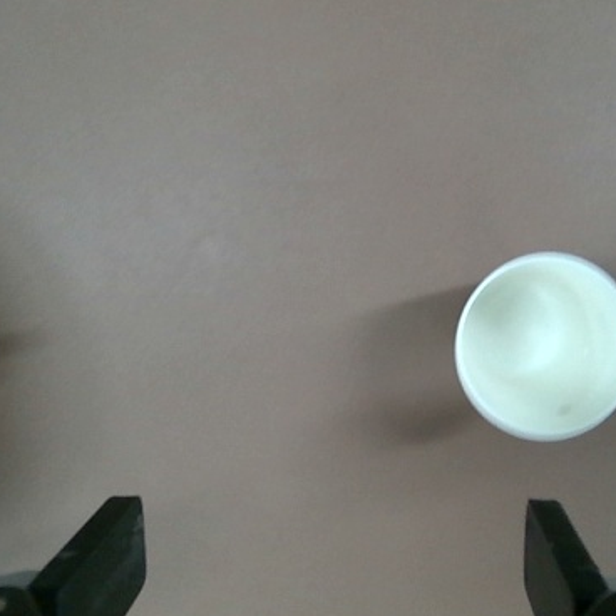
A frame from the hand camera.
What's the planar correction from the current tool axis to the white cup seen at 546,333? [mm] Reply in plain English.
The in-plane displacement from the gripper axis to the white cup seen at 546,333 amounts to 102 millimetres to the right and 22 millimetres up.
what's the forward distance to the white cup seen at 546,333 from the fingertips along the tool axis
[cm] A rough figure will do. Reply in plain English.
The gripper's remaining advance to be level with the white cup seen at 546,333 is 19 centimetres.
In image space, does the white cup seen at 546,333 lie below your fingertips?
No.
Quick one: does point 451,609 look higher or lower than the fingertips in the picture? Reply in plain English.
Point 451,609 is lower in the picture.
